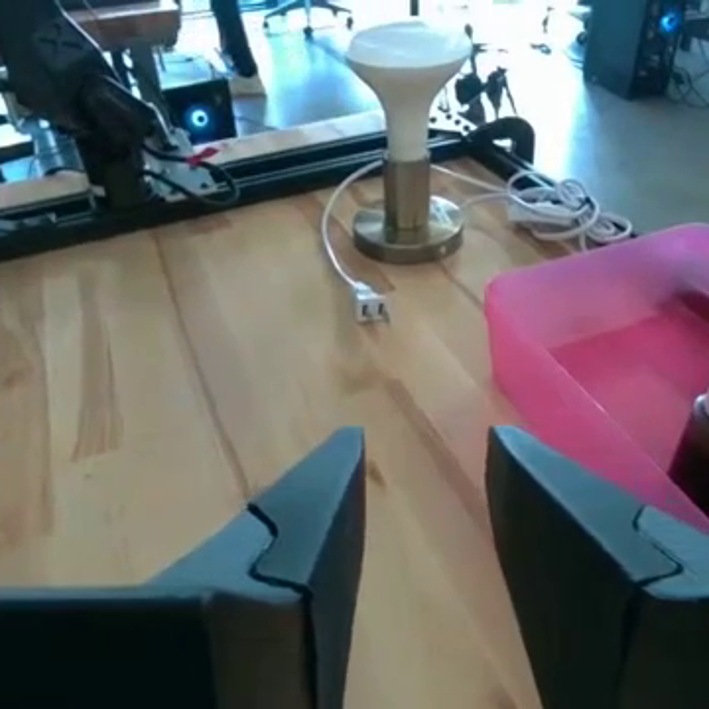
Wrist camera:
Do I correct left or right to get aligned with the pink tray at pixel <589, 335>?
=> right
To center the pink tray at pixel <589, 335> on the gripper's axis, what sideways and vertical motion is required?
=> 13.7 cm to the right and 9.4 cm down
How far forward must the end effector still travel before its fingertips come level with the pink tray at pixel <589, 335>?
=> 32.8 cm
